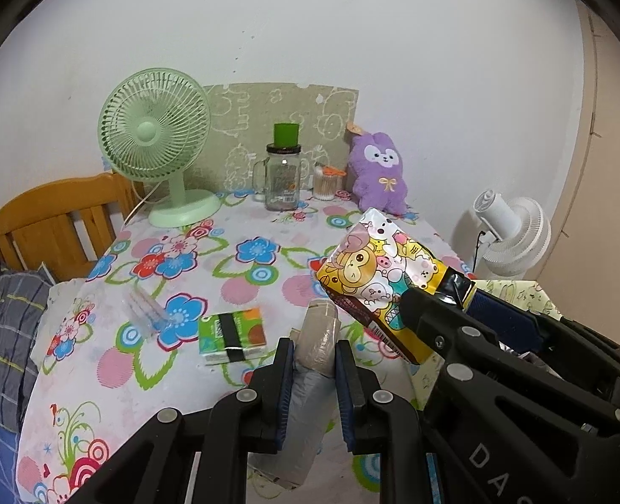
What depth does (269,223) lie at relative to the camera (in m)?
0.51

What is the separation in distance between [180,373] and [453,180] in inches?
33.78

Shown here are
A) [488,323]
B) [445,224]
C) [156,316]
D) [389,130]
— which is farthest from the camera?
[445,224]

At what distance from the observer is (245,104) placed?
538 millimetres

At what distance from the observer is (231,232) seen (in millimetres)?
471

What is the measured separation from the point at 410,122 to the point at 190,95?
0.55 meters

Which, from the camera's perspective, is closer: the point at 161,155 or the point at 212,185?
the point at 161,155

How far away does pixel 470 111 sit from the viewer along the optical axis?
23.65 inches

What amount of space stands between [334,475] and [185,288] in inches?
11.83

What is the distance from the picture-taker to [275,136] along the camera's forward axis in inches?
19.10

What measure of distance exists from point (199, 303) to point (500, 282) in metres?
0.37

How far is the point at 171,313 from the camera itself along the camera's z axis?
297 mm

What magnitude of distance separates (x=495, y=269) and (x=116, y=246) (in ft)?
3.34

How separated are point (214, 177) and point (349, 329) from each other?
20.60 inches

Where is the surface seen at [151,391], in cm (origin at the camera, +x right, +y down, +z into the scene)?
(-16.6, 13.9, 20.4)

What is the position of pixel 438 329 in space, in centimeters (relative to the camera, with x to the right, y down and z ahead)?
(4.8, 2.8, 8.6)

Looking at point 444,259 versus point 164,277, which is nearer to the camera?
point 164,277

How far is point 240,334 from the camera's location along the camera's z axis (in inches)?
9.97

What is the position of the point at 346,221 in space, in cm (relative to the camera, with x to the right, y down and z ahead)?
(7.5, -6.3, 53.5)

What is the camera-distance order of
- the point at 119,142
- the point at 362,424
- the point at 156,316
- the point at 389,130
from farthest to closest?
the point at 389,130, the point at 119,142, the point at 156,316, the point at 362,424

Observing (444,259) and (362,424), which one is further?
(444,259)

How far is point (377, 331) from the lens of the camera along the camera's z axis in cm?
12.5

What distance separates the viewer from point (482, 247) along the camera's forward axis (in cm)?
69.5
